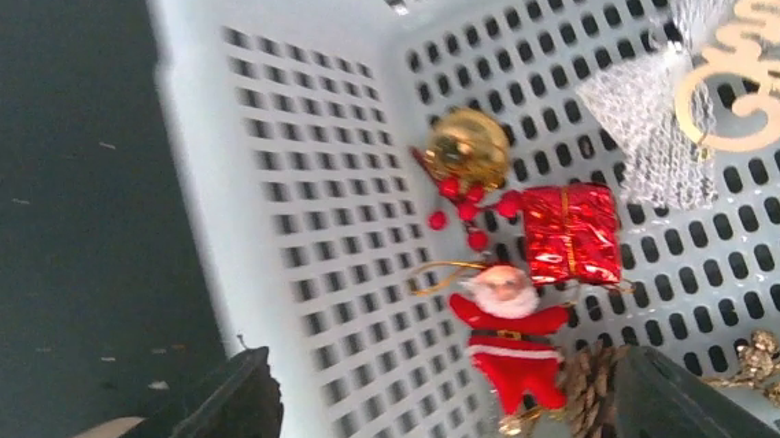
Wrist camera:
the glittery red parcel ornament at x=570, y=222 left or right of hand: right
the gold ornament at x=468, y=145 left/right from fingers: 0.009 m right
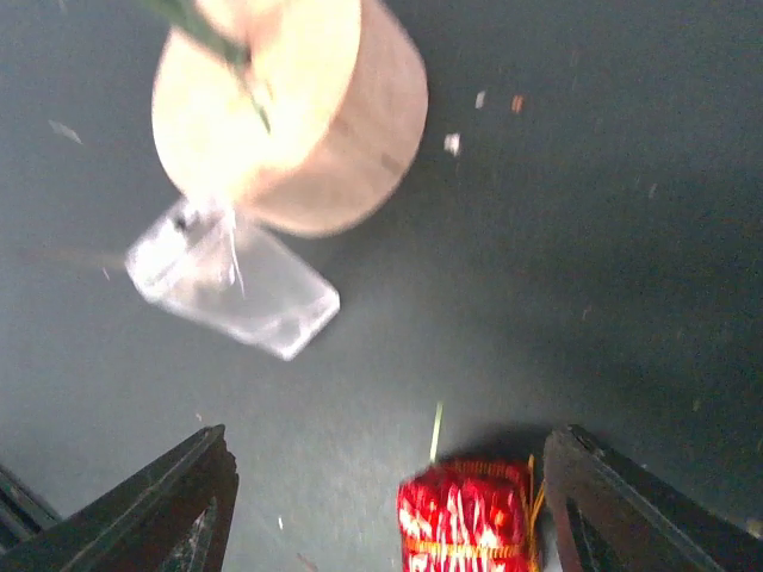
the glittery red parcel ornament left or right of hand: right
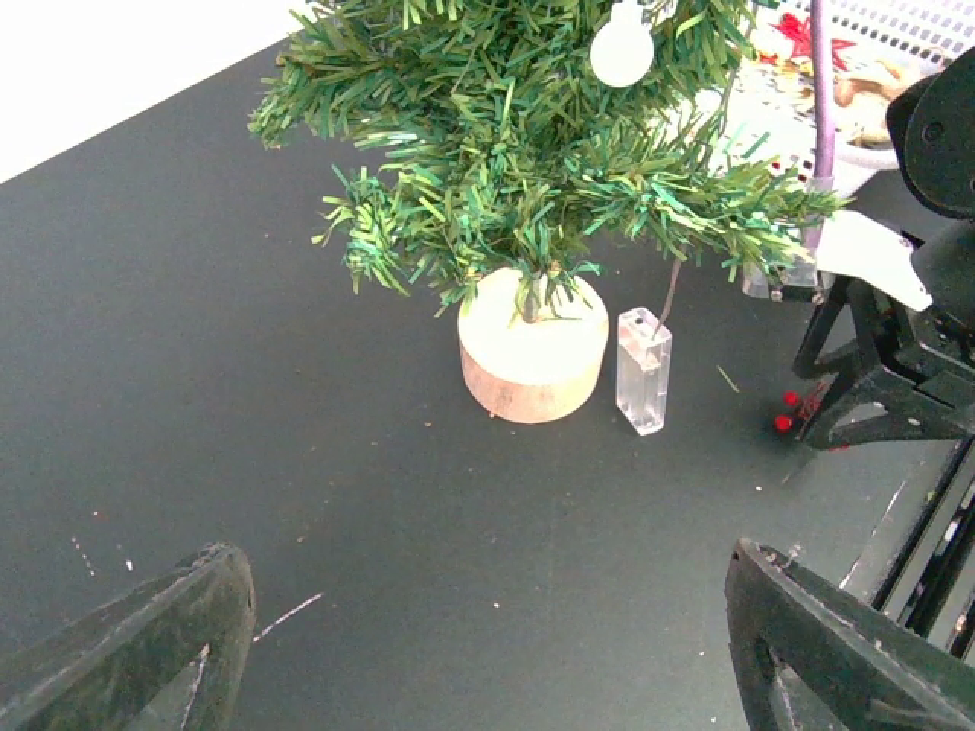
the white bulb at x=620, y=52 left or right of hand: right
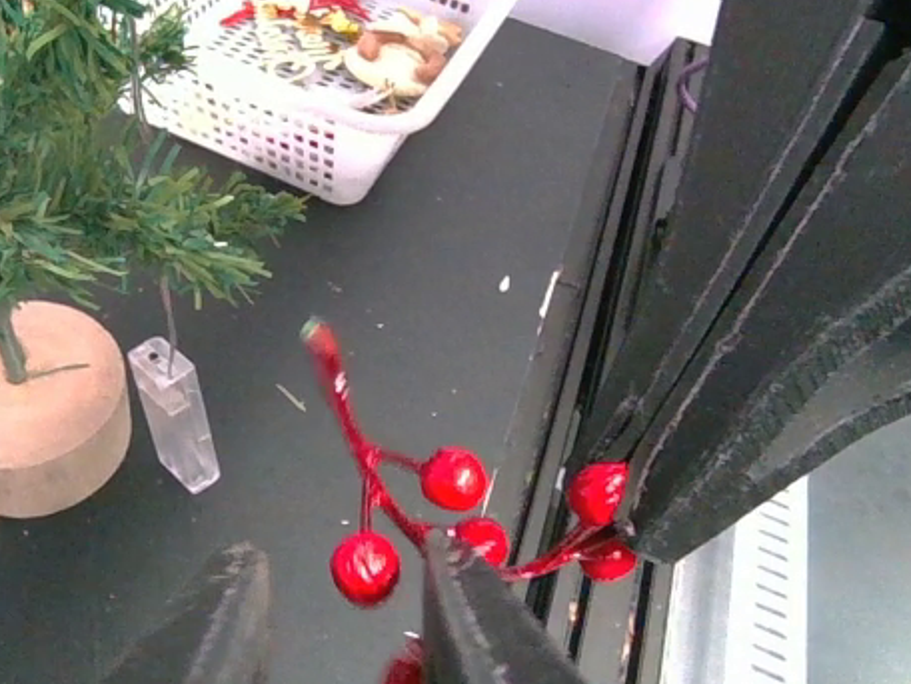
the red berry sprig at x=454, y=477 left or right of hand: right
